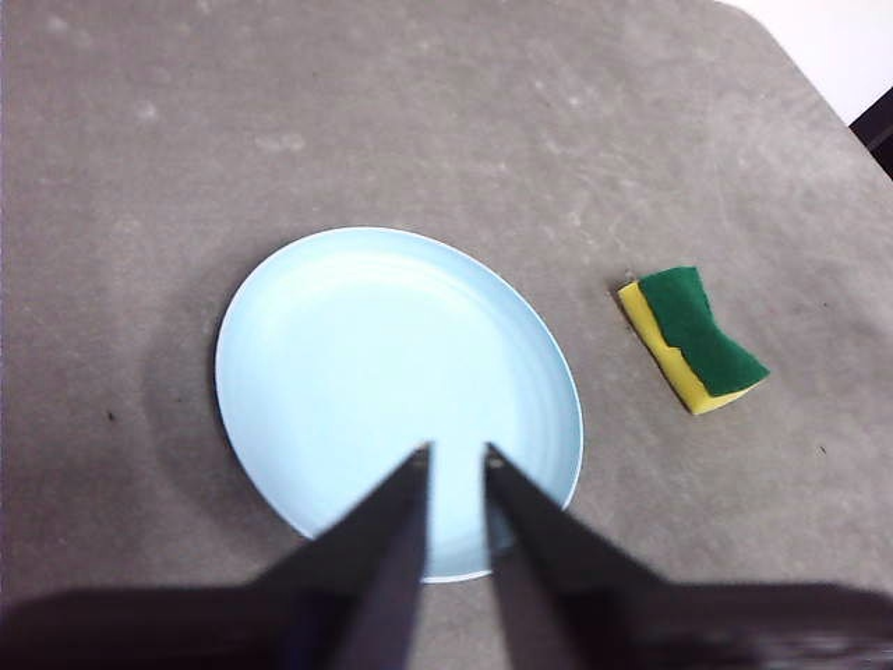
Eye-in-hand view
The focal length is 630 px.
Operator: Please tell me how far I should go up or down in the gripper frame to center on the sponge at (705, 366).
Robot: Down by 103 mm.
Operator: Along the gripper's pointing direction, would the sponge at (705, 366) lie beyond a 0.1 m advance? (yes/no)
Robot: Yes.
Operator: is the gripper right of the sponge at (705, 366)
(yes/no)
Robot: No.
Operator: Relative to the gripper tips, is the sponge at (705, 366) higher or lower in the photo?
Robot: Higher.
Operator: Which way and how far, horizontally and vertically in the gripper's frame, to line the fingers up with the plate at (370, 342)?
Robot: Left by 49 mm / down by 57 mm.
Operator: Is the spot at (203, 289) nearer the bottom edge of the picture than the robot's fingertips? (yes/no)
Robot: No.
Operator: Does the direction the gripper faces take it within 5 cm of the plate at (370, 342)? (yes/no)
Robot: No.
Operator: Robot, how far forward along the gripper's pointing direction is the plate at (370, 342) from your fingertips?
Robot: 219 mm.
